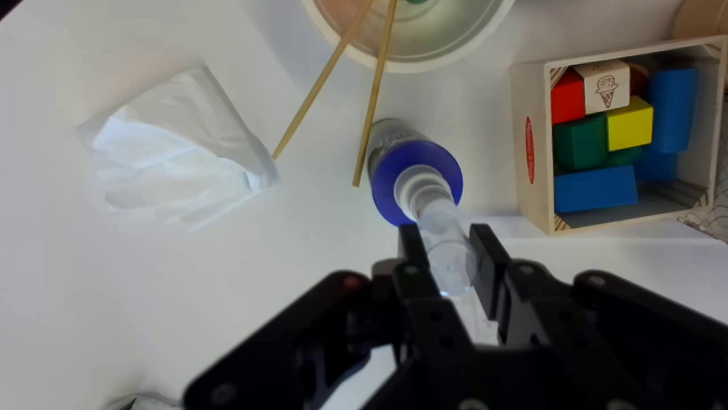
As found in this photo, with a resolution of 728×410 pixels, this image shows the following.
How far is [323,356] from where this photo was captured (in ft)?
0.34

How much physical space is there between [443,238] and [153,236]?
0.30 m

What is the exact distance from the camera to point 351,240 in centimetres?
38.4

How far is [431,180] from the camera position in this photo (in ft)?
0.73

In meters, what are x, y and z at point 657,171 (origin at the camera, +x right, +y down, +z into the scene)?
(0.248, -0.030, 0.357)

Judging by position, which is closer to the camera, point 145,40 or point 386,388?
point 386,388

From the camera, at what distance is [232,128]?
33.6 centimetres

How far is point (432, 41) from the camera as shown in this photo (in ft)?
1.04

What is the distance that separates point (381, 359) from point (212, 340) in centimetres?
16.8

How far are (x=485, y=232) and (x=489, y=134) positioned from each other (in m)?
0.23

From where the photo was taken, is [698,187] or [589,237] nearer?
[698,187]

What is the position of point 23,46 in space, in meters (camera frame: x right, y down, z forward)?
(-0.263, -0.122, 0.319)

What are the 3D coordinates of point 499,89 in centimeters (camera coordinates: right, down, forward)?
(11.1, -9.9, 35.3)

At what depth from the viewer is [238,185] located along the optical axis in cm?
35.7

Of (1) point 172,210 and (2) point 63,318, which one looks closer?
(1) point 172,210

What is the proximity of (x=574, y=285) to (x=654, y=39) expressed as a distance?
1.081 ft

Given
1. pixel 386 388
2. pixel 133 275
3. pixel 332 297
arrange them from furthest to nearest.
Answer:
pixel 133 275 > pixel 332 297 > pixel 386 388

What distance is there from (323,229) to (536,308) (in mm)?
291

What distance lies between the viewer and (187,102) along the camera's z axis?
0.32 meters

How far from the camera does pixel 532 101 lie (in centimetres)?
31.8

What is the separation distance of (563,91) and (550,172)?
2.36 inches

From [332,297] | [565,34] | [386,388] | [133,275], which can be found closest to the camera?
[386,388]

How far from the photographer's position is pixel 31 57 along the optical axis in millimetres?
322
